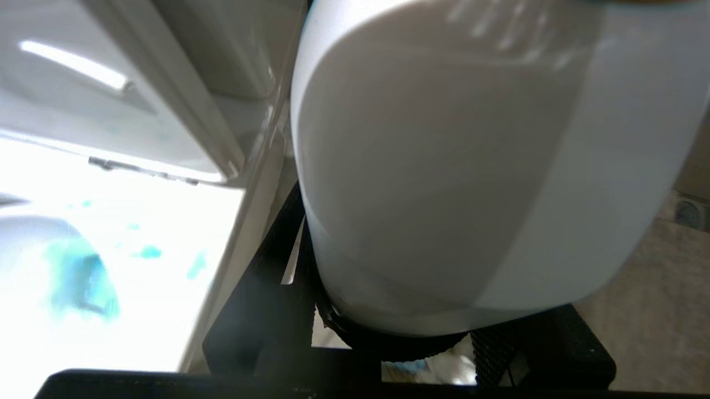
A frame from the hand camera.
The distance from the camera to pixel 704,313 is 29.2 in.
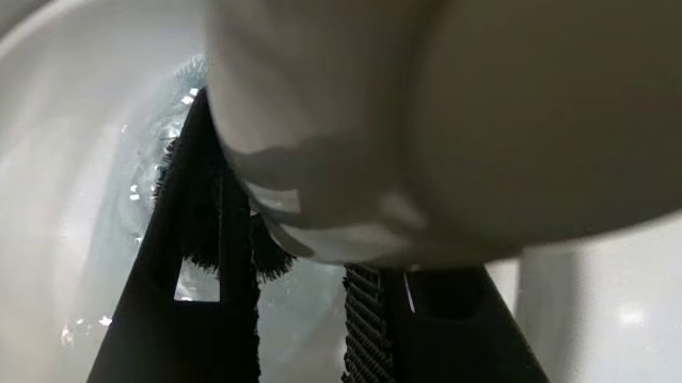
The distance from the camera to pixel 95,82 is 13.0 in.
